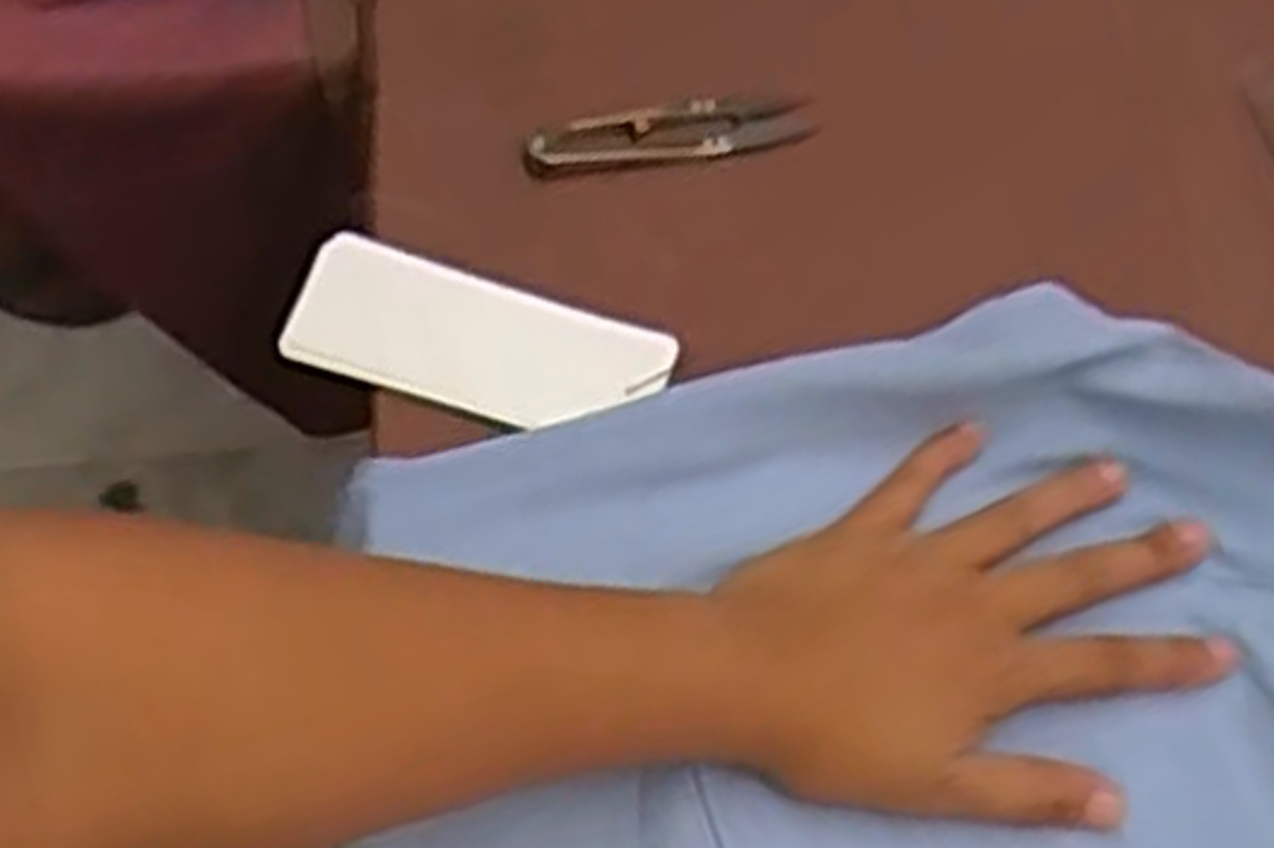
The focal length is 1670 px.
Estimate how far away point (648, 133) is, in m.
0.579
